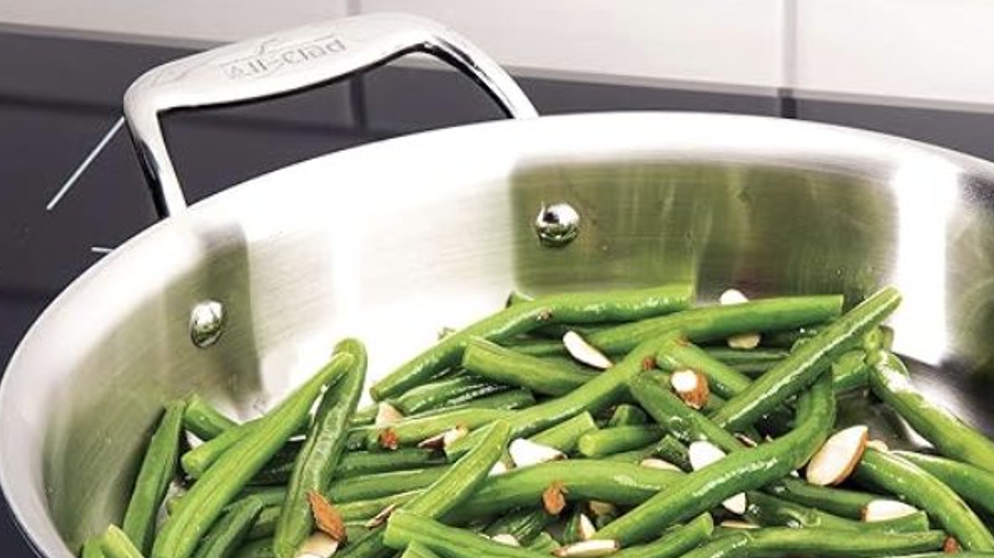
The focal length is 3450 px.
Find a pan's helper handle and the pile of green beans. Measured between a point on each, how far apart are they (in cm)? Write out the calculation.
Pan's helper handle: at (294, 76), depth ≈ 86.8 cm
Pile of green beans: at (600, 512), depth ≈ 82.4 cm
Gap across the image ≈ 13.4 cm
Depth gap = 86.8 - 82.4 = 4.4 cm
Straight-line distance = √(gap across the image² + depth gap²) = √(13.4² + 4.4²) = 14.1 cm
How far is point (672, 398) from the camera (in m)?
0.84
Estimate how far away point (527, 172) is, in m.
0.90
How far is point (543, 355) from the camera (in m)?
0.89
